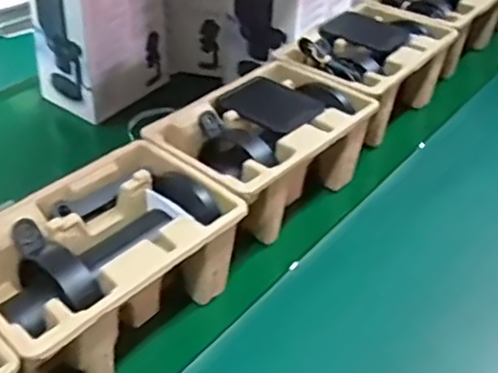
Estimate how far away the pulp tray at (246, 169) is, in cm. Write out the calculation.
Edge pixels: (141, 137), (377, 105)
Real span ≈ 26.3 cm
Span in the image = √((377 − 141)² + (137 − 105)²) = 238 px
Focal length ≈ 630 px
Distance from the camera = focal length × real span ÷ span in the image = 630 × 26.3 ÷ 238 = 69.6 cm
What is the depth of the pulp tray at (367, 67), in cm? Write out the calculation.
Edge pixels: (333, 17), (426, 104)
Real span ≈ 17.0 cm
Span in the image = √((426 − 333)² + (104 − 17)²) = 127 px
Distance from the camera = focal length × real span ÷ span in the image = 630 × 17.0 ÷ 127 = 84.3 cm
